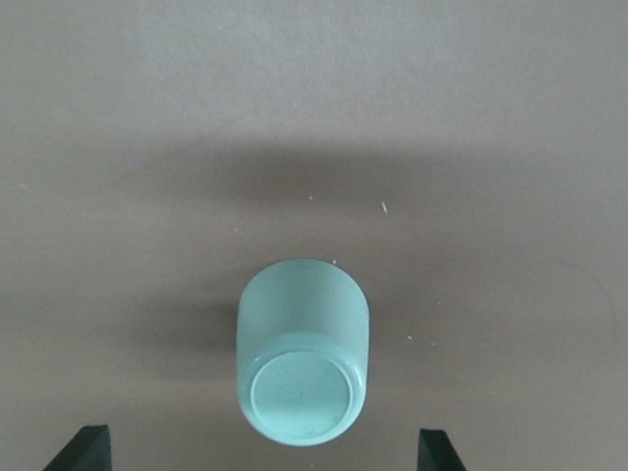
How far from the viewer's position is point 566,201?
29.0cm

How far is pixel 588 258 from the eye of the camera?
0.30 m

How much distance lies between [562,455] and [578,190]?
0.17 meters

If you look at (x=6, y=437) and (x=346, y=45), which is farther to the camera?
(x=6, y=437)

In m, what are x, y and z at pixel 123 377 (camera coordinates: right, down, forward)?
(-0.116, 0.087, 0.314)

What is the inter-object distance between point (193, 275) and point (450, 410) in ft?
0.58

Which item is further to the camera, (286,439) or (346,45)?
(346,45)

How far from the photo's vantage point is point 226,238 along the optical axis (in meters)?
0.29

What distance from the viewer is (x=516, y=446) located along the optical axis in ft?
1.08

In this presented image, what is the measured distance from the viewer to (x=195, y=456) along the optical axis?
32.8 centimetres

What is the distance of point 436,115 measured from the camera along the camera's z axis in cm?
27.7

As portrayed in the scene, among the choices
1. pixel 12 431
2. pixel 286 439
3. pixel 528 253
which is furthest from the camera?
pixel 12 431

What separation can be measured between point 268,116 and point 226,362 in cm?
14.6

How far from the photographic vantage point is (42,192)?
0.28 m

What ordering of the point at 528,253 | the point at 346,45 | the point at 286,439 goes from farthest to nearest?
the point at 528,253, the point at 346,45, the point at 286,439

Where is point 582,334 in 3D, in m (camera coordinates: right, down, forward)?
(0.160, 0.059, 0.310)

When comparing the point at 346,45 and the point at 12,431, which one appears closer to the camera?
the point at 346,45

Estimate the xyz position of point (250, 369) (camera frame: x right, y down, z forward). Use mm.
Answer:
(-27, 57, 219)

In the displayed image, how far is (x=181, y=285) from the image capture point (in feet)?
0.98

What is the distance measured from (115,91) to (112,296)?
0.12 m

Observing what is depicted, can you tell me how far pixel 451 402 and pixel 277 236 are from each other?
0.15 metres

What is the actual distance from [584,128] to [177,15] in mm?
219

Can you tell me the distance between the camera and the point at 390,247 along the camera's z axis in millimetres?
296
